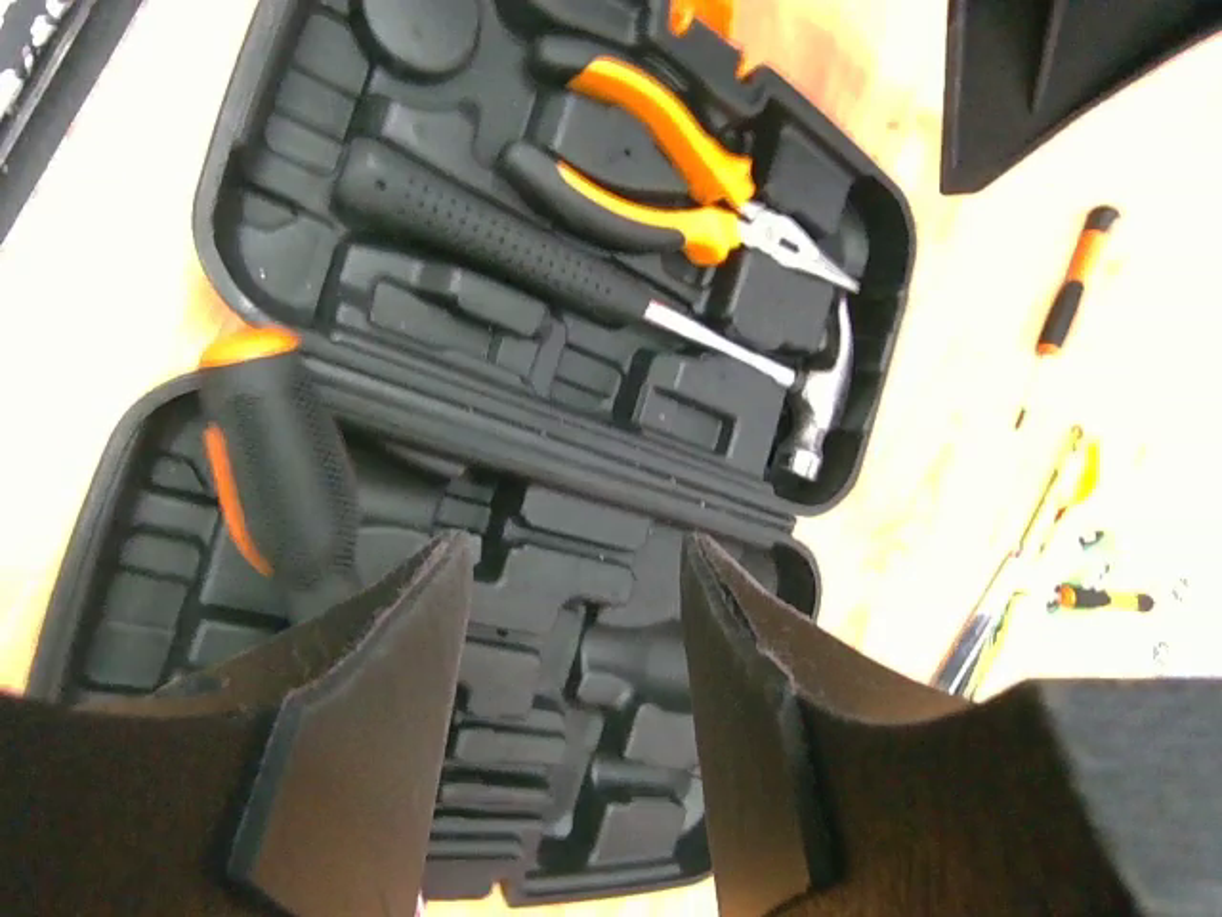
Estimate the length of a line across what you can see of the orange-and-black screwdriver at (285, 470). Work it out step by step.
Actual span: about 3.4 cm
Opposite edges: (218, 493), (344, 451)
Span in pixels = sqrt((344 - 218)^2 + (493 - 451)^2) = 133 px
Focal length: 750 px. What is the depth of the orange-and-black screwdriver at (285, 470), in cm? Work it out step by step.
Depth = focal length * actual span / span in pixels = 750 * 3.4 / 133 = 19.2 cm
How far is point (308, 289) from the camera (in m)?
0.219
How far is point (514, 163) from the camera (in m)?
0.228
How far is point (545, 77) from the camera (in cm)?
23.6
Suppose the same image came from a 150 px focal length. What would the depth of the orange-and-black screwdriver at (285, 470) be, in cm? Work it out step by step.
Depth = focal length * actual span / span in pixels = 150 * 3.4 / 133 = 3.8 cm
